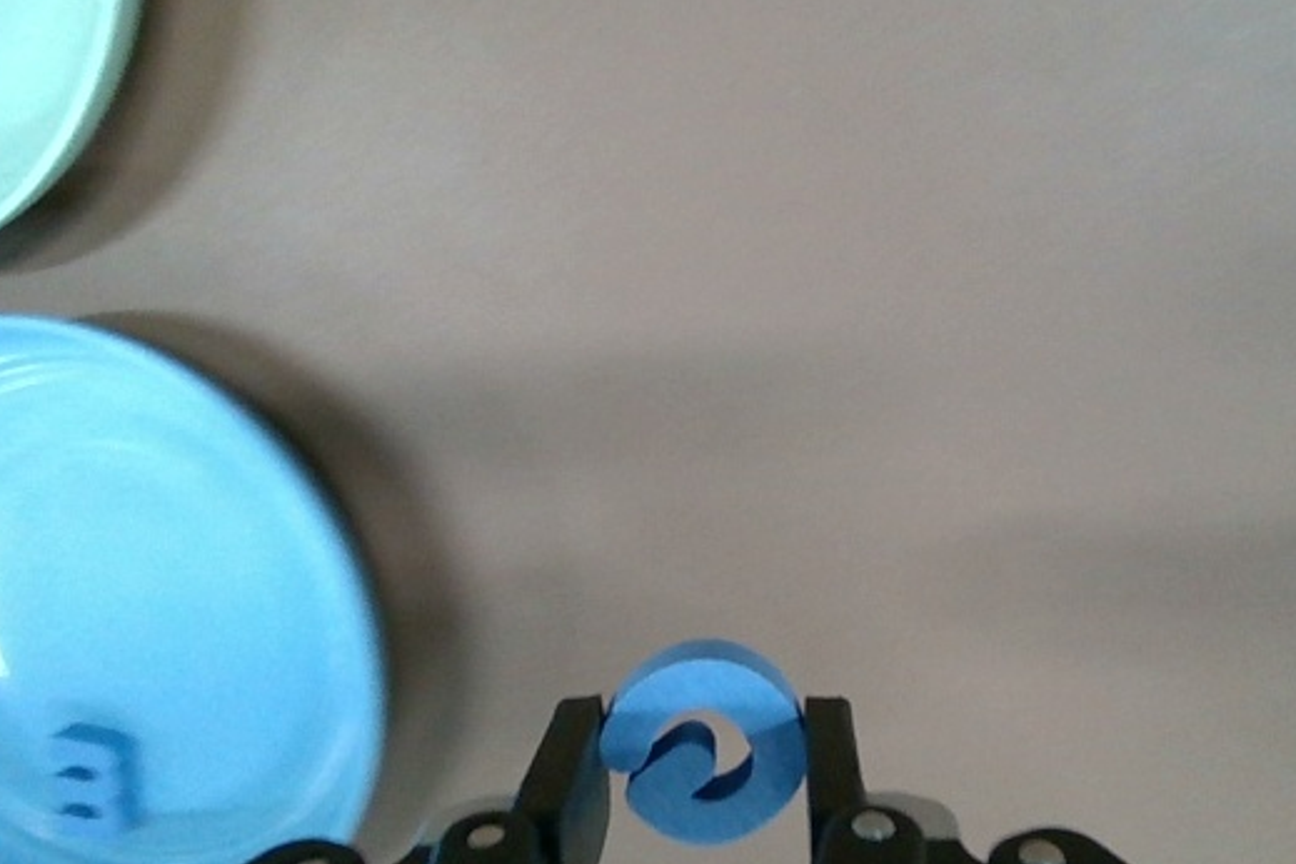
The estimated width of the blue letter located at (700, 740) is 0.03 m.
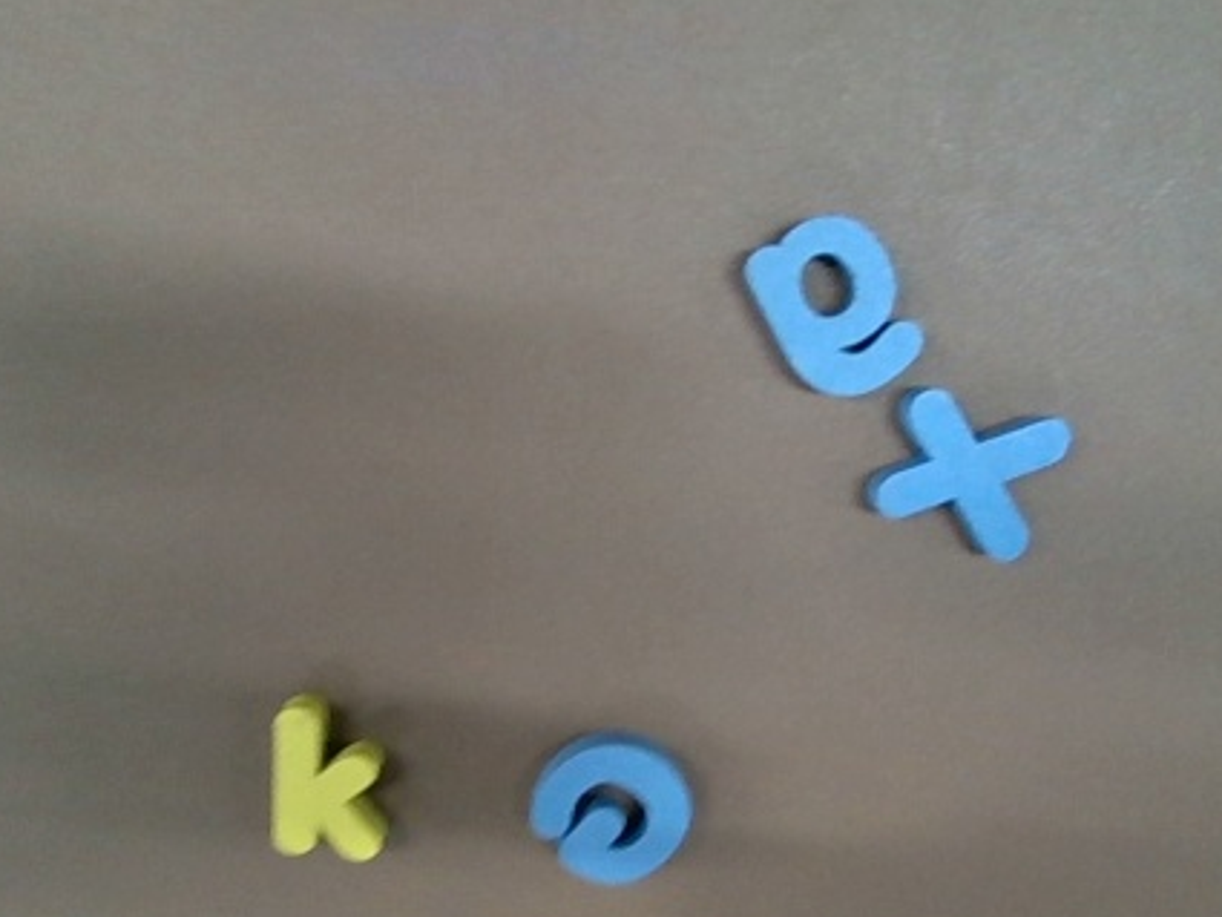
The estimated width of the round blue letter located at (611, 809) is 0.03 m.
